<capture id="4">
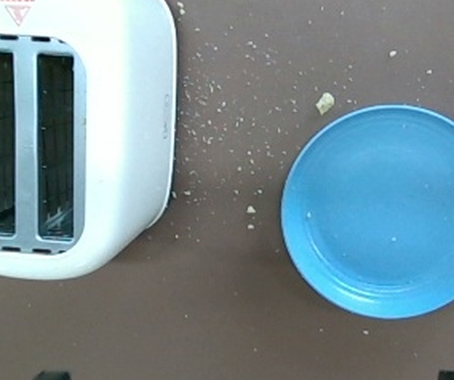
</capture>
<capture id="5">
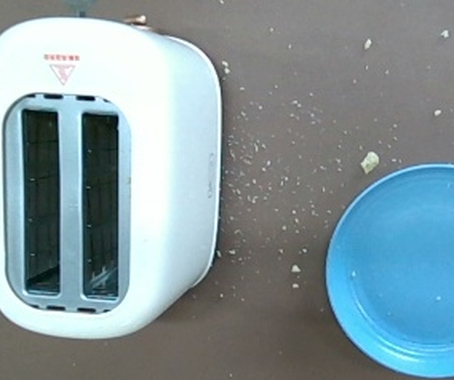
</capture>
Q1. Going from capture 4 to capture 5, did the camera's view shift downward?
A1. no

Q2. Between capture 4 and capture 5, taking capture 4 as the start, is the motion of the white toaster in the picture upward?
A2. no

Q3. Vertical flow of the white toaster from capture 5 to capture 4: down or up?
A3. up

